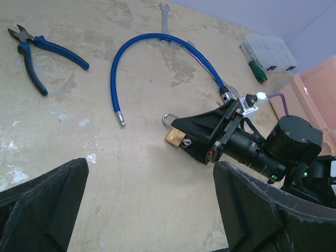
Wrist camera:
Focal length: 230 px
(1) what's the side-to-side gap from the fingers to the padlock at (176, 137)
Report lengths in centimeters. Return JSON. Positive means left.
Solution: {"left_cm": -3.8}
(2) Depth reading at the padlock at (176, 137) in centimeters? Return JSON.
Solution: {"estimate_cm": 46.9}
